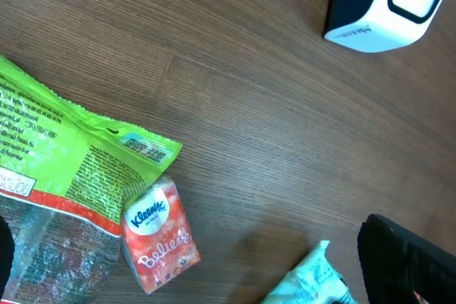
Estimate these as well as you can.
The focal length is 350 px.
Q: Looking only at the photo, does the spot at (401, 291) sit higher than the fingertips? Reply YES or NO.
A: NO.
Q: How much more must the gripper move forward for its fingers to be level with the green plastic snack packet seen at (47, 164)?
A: The forward distance from the fingertips along the gripper's pointing direction to the green plastic snack packet seen at (47, 164) is 10.2 centimetres.
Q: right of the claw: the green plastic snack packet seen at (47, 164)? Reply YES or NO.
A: NO
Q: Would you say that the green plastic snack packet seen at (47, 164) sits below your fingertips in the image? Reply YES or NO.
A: NO.
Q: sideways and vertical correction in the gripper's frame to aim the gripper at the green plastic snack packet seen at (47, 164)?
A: Aligning the claw with the green plastic snack packet seen at (47, 164) in gripper coordinates takes 8.3 centimetres to the left and 4.8 centimetres down.
